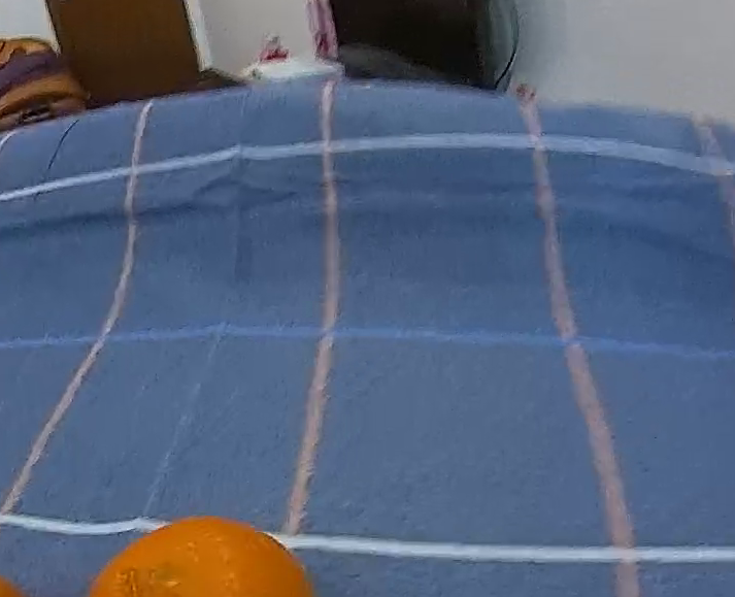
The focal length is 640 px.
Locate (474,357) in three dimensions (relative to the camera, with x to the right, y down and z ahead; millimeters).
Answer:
(37, 19, 216)

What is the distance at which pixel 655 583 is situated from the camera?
5.48 inches

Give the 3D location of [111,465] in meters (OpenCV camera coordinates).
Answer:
(-0.077, 0.049, 0.175)

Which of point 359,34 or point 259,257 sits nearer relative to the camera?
point 259,257

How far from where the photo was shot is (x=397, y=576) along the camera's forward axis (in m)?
0.14

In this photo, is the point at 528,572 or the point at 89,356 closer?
the point at 528,572

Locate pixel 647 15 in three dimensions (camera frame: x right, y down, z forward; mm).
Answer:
(581, -583, 1086)

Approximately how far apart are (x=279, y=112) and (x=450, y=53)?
137.1cm

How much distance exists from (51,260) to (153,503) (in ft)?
0.51

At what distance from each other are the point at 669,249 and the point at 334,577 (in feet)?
0.63

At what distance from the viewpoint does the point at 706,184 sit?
0.812 ft

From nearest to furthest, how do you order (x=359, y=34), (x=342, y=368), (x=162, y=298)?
(x=342, y=368), (x=162, y=298), (x=359, y=34)

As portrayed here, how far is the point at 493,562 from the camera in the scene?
0.15 meters

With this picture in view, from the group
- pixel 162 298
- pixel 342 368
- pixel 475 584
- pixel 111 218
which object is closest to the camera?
pixel 475 584

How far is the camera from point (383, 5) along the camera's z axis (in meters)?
1.68

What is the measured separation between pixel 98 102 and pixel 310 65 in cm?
243.8

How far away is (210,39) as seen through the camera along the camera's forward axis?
3.99 m

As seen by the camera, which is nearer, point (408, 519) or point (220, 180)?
point (408, 519)

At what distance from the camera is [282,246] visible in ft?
0.84

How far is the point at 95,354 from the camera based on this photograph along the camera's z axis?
0.737 feet

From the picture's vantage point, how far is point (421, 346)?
0.22 meters

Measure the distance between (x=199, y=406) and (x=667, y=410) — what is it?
156 mm

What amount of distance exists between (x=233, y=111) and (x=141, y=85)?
417.6 centimetres
